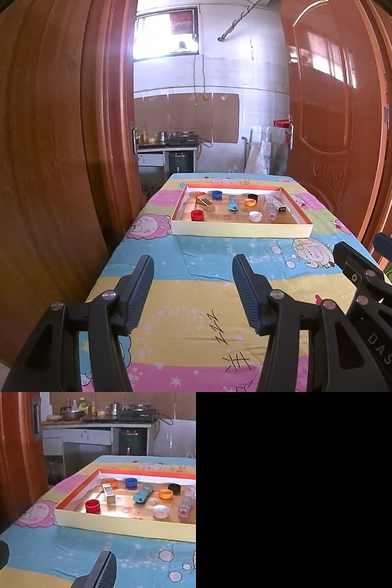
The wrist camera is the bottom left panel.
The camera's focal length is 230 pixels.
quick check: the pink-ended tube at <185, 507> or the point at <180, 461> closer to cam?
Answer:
The pink-ended tube at <185, 507>, it seems.
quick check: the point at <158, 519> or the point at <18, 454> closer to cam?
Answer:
The point at <158, 519>, it seems.
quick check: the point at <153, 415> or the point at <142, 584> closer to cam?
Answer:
The point at <142, 584>, it seems.
